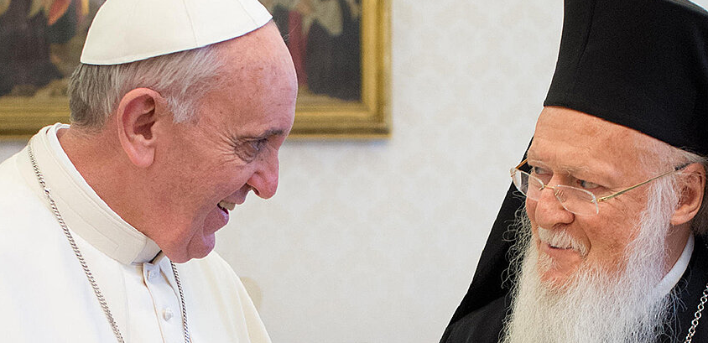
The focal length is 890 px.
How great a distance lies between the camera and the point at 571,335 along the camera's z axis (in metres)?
2.07

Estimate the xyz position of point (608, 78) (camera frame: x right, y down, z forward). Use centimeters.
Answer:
(56, -20, 197)

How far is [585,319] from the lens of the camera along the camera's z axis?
6.71ft

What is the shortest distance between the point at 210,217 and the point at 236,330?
1.52 feet

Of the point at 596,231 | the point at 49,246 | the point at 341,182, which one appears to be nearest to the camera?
the point at 49,246

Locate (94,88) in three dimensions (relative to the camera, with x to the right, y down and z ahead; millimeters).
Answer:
(-473, -151, 1629)

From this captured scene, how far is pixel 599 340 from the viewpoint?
2.04m

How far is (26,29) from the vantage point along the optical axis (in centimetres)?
526

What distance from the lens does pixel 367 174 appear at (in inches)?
218

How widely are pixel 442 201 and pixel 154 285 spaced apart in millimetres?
3908

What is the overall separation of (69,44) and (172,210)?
13.1 ft

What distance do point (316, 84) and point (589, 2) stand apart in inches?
136

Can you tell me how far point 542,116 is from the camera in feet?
6.71

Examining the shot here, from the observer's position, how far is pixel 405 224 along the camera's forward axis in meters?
5.58

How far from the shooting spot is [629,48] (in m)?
1.97

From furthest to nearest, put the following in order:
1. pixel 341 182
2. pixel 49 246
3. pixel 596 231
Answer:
1. pixel 341 182
2. pixel 596 231
3. pixel 49 246

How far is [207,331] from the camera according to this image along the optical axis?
1.91 meters

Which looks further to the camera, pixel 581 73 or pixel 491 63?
pixel 491 63

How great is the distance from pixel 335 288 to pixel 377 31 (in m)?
1.59

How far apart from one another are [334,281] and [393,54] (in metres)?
1.45

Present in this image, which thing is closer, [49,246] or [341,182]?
[49,246]

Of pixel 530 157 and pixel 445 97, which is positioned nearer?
pixel 530 157

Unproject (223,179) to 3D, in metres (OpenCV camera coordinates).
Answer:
(-0.24, 0.02, 1.63)
